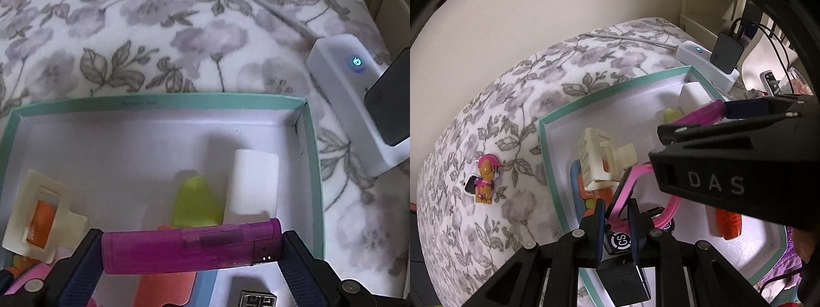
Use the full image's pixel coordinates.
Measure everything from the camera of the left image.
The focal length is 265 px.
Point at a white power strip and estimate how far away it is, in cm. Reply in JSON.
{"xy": [356, 99], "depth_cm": 15.6}
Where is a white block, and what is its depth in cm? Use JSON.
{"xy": [254, 185], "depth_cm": 12.7}
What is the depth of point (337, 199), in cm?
16.2
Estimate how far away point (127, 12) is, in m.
0.239
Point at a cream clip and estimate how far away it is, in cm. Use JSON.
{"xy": [40, 219], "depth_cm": 13.7}
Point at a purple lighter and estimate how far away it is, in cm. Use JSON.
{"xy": [191, 251], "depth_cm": 10.4}
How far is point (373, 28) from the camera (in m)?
0.213
